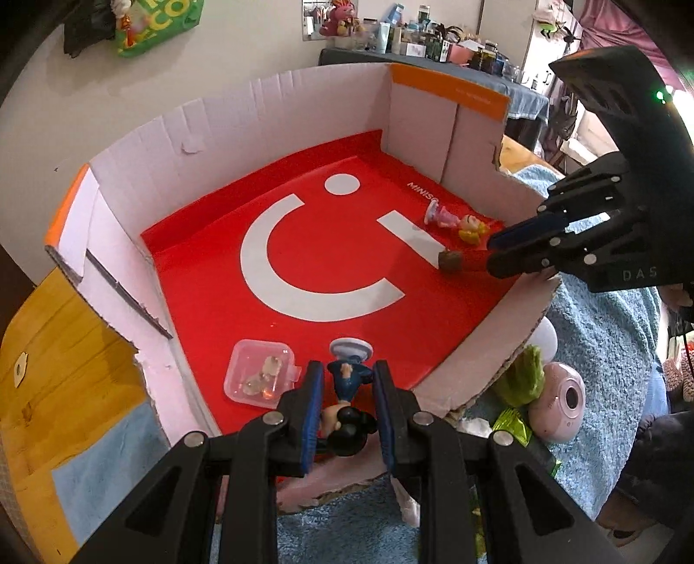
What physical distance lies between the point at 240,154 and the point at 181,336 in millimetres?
145

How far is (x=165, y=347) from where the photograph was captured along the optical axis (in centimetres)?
13.4

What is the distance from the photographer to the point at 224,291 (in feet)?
0.54

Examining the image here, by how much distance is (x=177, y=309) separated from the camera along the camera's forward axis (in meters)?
0.16

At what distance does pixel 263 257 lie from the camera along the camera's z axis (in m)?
0.18

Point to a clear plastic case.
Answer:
(259,372)

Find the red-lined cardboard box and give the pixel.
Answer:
(260, 112)

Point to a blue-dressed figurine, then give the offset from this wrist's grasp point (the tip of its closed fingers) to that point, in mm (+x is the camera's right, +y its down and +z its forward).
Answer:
[347, 382], offset (0, 0, -20)

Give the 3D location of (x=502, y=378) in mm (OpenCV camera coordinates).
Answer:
(87, 43, 126)

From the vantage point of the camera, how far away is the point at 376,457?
93mm

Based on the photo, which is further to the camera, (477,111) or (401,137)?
(401,137)

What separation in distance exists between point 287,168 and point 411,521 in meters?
0.27

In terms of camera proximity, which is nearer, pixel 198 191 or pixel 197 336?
pixel 197 336

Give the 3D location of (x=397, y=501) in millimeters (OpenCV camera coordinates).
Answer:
(24, 94, 98)

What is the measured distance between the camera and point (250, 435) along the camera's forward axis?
0.07 meters

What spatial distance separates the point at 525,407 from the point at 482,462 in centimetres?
9.3

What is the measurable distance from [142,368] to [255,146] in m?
0.18

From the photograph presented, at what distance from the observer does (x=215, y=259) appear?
0.591 ft

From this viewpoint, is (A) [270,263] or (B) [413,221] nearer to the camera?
(A) [270,263]

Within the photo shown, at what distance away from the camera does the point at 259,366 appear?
125mm
